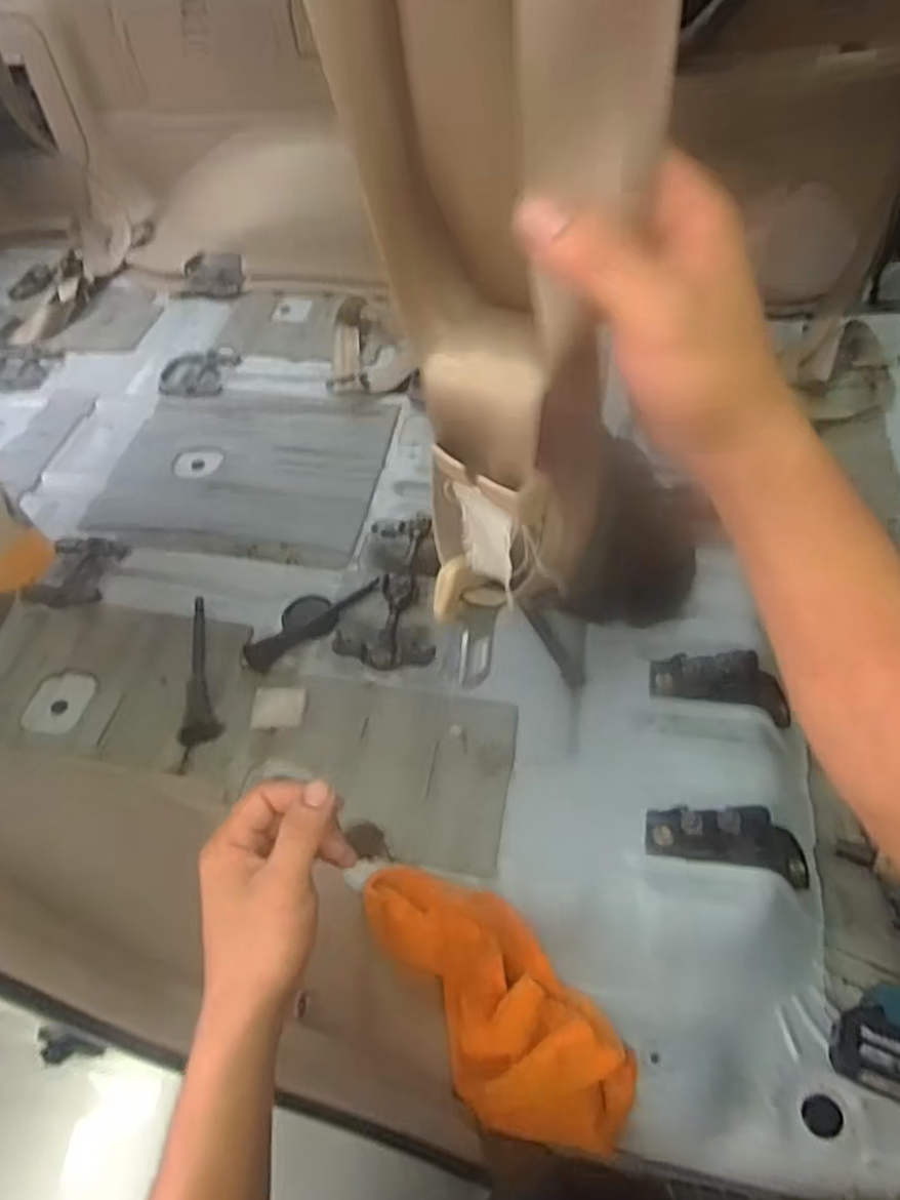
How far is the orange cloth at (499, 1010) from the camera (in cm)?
76.7
